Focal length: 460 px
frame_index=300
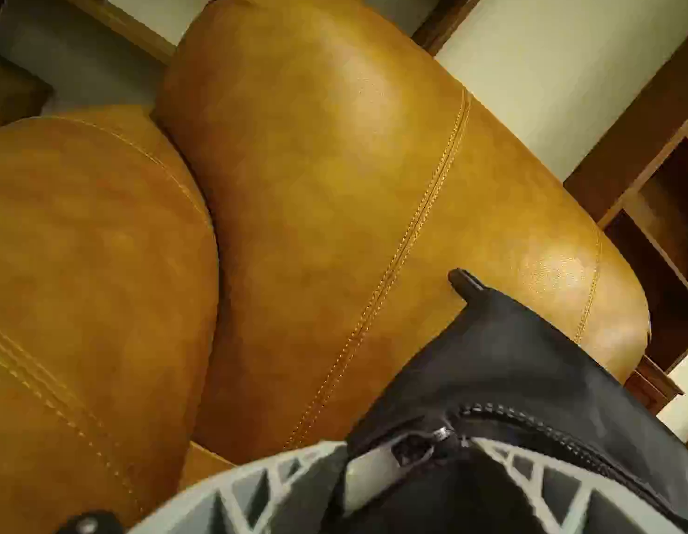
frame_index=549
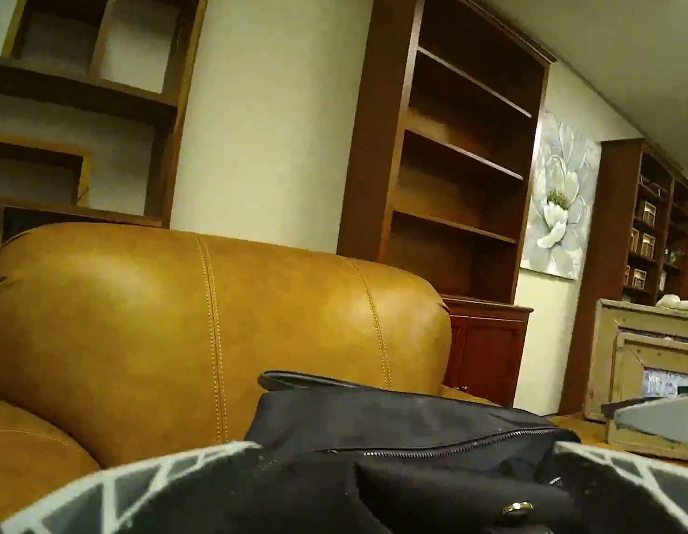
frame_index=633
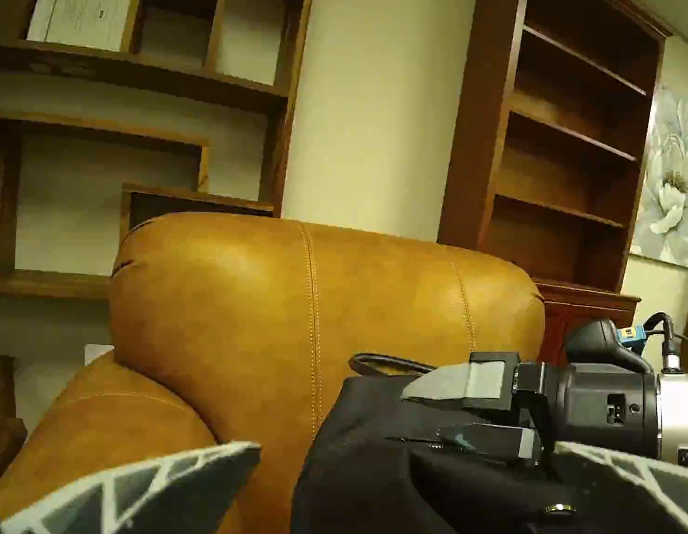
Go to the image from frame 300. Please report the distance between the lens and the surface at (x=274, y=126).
I'd estimate 1.5 feet.

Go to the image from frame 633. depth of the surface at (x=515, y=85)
It's roughly 6.6 feet from the lens.

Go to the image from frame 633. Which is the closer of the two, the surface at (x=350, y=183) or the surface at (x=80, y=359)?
The surface at (x=80, y=359) is closer.

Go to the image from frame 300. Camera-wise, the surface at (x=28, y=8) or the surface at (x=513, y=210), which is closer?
I'd say the surface at (x=513, y=210).

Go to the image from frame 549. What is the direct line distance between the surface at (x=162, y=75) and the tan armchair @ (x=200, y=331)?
About 4.3 feet.

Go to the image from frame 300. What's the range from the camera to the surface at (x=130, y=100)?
It's 4.6 feet away.

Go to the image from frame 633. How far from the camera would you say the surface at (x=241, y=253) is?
I'd estimate 2.3 feet.

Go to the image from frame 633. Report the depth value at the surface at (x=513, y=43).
The surface at (x=513, y=43) sits about 5.4 feet away.

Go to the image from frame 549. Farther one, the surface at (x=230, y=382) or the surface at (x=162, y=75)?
The surface at (x=162, y=75) is more distant.

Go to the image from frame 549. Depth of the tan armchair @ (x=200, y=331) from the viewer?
The depth is 2.1 feet.

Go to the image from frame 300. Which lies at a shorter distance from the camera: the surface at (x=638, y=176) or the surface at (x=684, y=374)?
It looks like the surface at (x=638, y=176) is nearer.

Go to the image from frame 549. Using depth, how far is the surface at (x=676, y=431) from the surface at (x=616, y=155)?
Best guess: 11.8 feet.

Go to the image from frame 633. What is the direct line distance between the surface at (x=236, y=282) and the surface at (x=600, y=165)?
Estimated: 7.1 feet.

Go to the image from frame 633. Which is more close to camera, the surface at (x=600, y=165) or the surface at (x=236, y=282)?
Pretty sure it's the surface at (x=236, y=282).

